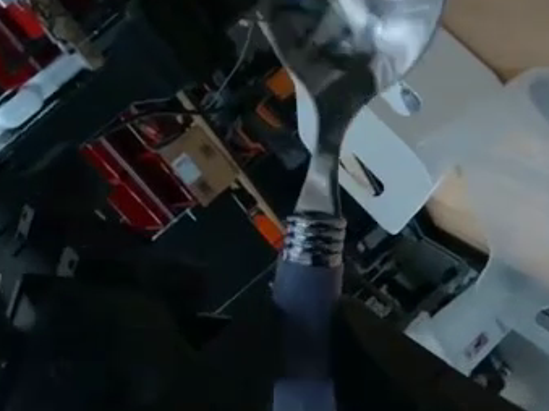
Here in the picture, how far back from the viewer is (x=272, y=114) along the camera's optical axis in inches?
98.65

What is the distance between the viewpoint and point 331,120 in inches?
3.66

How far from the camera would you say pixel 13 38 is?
121.82 inches

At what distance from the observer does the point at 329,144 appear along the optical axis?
0.094m

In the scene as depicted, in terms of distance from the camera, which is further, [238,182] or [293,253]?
[238,182]

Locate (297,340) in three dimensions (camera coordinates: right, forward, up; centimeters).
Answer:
(0.4, 9.3, -2.4)

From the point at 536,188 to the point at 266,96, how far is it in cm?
219.3

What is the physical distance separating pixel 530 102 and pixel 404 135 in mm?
83

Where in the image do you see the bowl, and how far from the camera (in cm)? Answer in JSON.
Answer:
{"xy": [366, 2], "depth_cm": 8.9}

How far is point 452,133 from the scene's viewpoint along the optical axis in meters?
0.323

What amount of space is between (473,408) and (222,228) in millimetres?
2670

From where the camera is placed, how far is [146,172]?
3.105 m

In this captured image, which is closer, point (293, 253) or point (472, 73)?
point (293, 253)

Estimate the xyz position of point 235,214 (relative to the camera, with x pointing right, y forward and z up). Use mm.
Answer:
(-202, 2712, -49)

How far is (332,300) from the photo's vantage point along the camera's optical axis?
94 mm

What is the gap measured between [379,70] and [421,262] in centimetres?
364.3

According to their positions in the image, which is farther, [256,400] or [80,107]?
[80,107]

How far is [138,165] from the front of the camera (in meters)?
3.093
